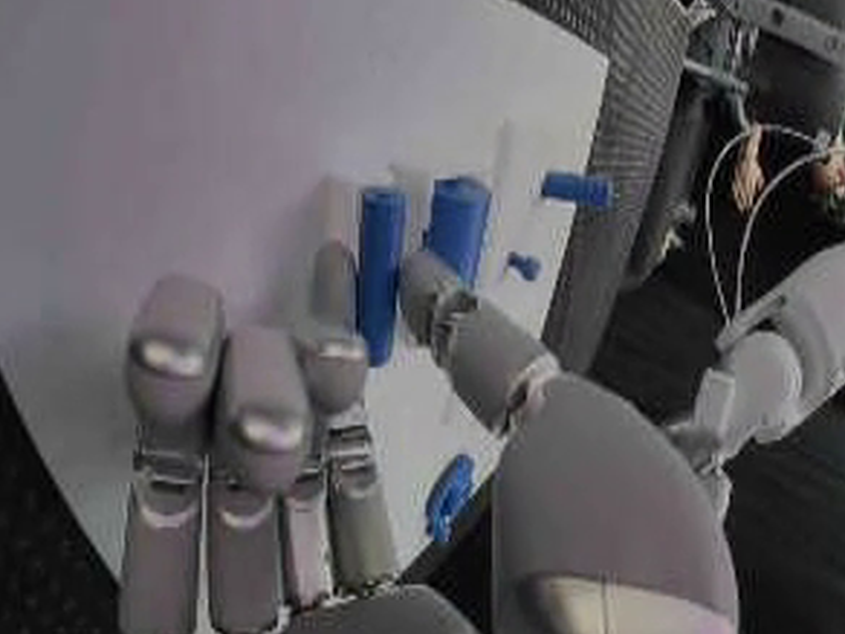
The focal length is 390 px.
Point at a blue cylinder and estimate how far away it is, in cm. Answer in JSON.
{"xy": [455, 230], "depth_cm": 15.6}
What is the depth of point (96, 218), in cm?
8.3
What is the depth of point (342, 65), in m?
0.120
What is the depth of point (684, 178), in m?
1.219
